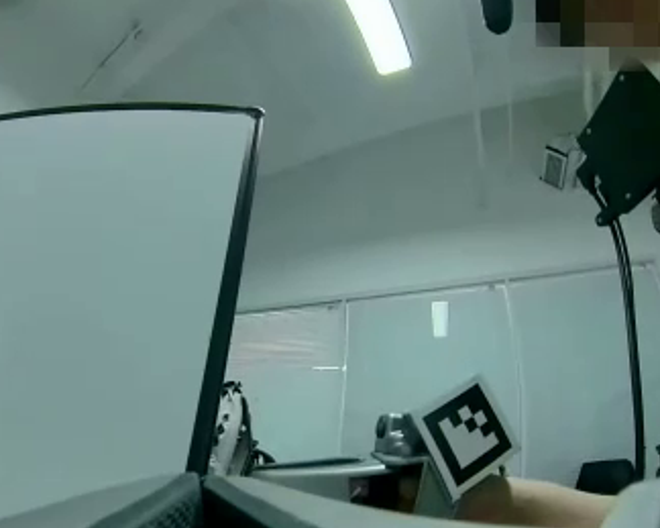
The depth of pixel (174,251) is 30.9 cm.
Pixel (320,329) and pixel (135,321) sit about 215.9 cm from each other.
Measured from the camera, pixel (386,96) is 253.4 cm away.
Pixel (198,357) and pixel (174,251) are 12.7 cm apart.
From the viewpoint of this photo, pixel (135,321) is 25.5 cm away.
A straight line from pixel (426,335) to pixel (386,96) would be 183.0 cm long.
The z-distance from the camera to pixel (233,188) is 37.8 cm.
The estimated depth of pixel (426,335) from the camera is 214.6 cm.
